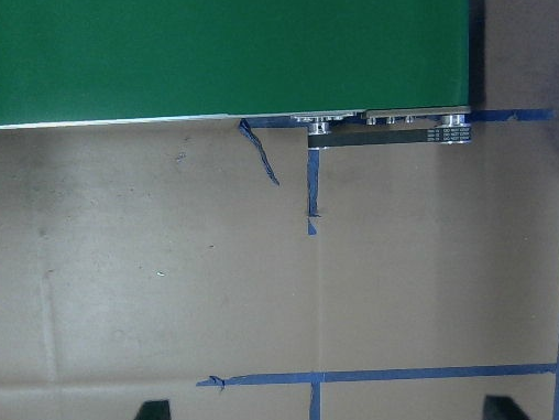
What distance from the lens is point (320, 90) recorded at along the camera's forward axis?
1.244 ft

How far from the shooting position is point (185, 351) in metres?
0.48

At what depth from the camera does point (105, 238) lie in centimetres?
46.3

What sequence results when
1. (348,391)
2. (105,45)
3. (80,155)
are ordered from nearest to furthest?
(105,45), (80,155), (348,391)

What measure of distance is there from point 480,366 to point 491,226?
135 mm

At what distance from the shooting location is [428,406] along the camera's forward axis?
48.7 cm

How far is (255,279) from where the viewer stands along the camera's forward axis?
470 millimetres

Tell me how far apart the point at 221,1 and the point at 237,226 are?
188 millimetres

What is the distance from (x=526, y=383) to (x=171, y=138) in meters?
0.41

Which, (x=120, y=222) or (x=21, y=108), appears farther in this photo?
(x=120, y=222)

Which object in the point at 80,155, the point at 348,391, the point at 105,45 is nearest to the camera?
the point at 105,45

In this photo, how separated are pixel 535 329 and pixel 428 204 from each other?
160mm

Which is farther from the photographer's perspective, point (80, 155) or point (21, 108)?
point (80, 155)

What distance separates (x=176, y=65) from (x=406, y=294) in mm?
284

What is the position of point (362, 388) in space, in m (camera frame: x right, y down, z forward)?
(0.079, 0.171, 0.484)

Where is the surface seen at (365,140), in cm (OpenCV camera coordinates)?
(6.7, -5.4, 40.0)

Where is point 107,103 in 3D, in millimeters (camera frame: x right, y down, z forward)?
(-126, -78, 379)

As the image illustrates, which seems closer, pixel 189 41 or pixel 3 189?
pixel 189 41

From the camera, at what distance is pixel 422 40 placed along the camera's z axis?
377 millimetres

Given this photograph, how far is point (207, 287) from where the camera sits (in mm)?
470

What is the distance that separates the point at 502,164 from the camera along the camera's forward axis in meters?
0.46

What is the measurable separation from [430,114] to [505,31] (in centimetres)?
13.5

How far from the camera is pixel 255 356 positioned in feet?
1.57
